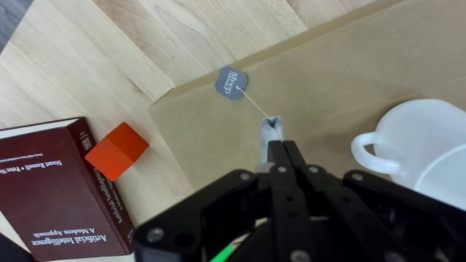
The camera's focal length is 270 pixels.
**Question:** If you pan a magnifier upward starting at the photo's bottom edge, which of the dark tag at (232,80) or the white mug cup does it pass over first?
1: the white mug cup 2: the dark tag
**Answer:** 1

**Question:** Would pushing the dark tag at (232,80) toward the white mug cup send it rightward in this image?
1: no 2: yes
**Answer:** 2

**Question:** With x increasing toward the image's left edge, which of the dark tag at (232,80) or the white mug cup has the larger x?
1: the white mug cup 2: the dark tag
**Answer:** 2

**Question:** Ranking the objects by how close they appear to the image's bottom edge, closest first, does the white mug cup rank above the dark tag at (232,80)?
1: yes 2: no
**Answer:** 1

